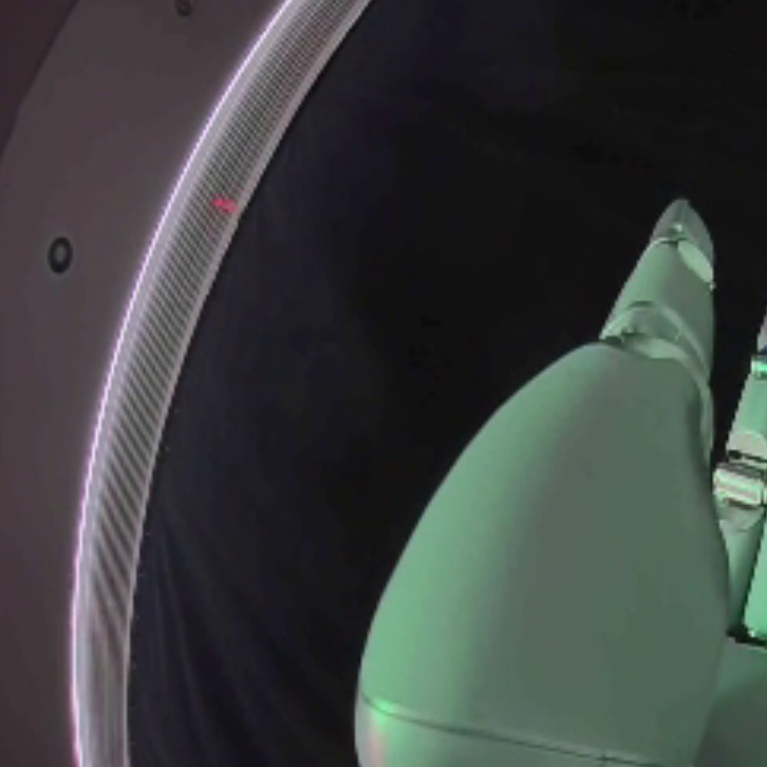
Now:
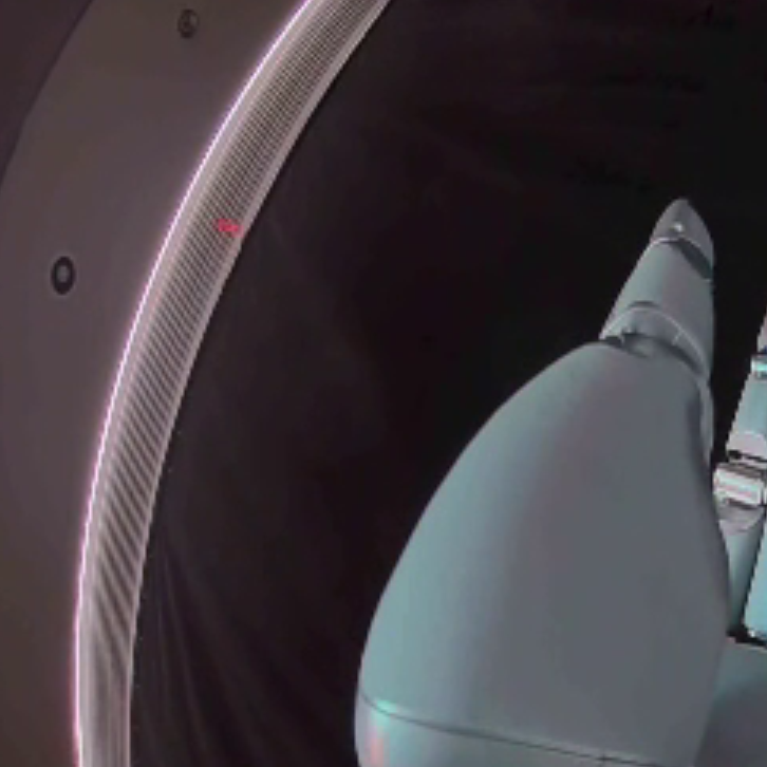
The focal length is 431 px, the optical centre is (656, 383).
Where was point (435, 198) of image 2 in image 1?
[433, 174]
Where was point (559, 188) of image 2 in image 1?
[555, 166]
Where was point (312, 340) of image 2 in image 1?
[309, 316]
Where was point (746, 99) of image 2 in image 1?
[741, 81]
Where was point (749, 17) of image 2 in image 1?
[745, 0]
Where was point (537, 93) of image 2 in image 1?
[534, 72]
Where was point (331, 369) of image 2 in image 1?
[328, 344]
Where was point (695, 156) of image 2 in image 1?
[690, 136]
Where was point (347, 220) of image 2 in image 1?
[344, 196]
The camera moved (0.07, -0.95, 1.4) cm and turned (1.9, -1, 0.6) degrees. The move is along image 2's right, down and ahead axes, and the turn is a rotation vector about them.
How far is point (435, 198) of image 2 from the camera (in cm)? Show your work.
Same point in image 1: (433, 174)
Lens distortion: too large to triangulate
Depth ≈ 72.9 cm
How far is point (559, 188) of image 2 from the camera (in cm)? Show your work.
Same point in image 1: (555, 166)
Lens distortion: too large to triangulate
Depth ≈ 69.0 cm
